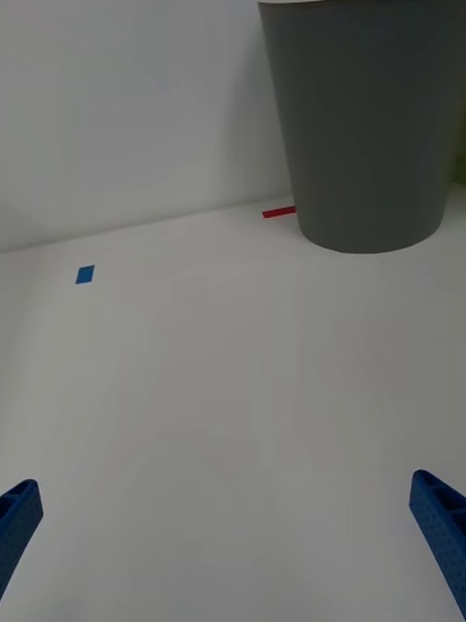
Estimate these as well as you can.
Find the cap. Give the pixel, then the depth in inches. I can't see the cap here.
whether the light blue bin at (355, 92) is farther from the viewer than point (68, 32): I don't see any light blue bin in this image.
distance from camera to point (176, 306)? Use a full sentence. Along the camera's viewing axis, point (176, 306) is 19.6 inches out.
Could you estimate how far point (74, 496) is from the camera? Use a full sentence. The distance from the camera to point (74, 496) comes out to 13.0 inches.
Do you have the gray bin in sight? yes
